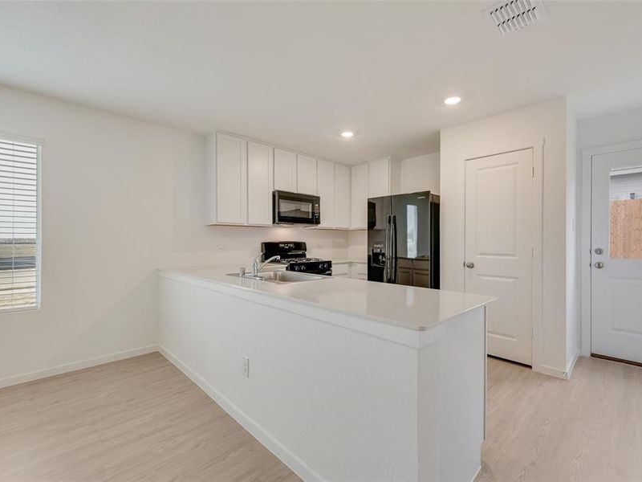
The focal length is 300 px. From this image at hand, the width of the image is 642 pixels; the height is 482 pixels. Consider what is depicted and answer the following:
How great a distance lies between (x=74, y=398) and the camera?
2330mm

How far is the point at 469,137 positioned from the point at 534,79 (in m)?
0.85

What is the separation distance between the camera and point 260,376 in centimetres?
180

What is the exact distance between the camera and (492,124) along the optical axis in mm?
2860

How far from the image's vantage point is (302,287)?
73.9 inches

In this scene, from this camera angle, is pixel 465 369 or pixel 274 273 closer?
pixel 465 369

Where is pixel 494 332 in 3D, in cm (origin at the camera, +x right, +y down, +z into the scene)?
(170, 89, 289)

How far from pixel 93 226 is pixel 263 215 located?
5.46ft

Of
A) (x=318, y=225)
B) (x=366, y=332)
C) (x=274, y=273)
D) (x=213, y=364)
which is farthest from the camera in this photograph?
(x=318, y=225)

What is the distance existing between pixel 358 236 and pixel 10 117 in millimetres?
4161

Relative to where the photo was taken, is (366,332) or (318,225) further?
(318,225)

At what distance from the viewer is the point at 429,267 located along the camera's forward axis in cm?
323

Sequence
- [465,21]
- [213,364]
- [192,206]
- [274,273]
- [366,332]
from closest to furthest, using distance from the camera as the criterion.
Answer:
[366,332], [465,21], [213,364], [274,273], [192,206]

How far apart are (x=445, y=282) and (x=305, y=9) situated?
275cm

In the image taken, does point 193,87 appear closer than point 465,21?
No

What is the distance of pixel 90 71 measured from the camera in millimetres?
2233

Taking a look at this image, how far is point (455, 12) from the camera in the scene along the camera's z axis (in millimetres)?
1574

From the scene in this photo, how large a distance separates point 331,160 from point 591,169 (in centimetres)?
309

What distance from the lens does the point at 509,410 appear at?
6.57 feet

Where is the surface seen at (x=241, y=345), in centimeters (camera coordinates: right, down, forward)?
(-51, 67, 197)

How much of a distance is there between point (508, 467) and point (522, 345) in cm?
150

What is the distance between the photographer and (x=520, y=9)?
1.54 metres

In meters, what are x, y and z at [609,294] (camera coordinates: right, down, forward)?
(2.85, 0.53, 2.87)
